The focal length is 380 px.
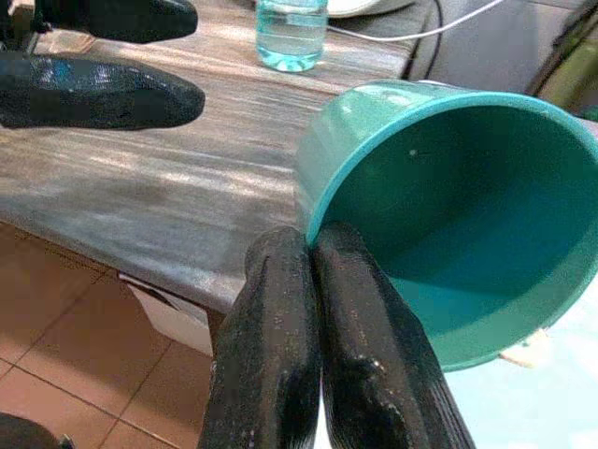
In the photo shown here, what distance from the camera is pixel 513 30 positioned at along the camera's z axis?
0.687 meters

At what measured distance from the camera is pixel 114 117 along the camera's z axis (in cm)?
14.0

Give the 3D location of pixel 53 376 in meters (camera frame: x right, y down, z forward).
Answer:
(-0.555, 0.360, 0.847)

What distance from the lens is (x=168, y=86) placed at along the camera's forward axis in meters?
0.146

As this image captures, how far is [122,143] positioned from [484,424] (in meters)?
0.268

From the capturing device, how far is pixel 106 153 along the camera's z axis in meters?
0.258

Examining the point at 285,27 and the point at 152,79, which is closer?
the point at 152,79

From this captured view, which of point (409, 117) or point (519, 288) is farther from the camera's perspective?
point (519, 288)

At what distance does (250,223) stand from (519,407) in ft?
0.514

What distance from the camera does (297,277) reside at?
70 millimetres

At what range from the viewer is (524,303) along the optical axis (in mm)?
115

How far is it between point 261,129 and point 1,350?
959mm

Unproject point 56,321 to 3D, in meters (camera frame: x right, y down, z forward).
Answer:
(-0.601, 0.259, 0.929)

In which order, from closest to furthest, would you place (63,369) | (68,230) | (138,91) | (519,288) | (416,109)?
(416,109) → (519,288) → (138,91) → (68,230) → (63,369)

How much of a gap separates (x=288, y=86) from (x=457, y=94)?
0.294 metres

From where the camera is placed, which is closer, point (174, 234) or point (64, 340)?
point (174, 234)

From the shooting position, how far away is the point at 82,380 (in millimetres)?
847

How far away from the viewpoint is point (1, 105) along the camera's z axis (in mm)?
124

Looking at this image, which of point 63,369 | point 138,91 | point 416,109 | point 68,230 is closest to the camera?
point 416,109

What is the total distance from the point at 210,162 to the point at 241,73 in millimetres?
147

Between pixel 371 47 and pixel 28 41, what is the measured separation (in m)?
0.351

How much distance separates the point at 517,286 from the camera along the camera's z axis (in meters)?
0.118

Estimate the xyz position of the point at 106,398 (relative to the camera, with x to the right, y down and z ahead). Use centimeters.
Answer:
(-42.6, 40.0, 82.5)
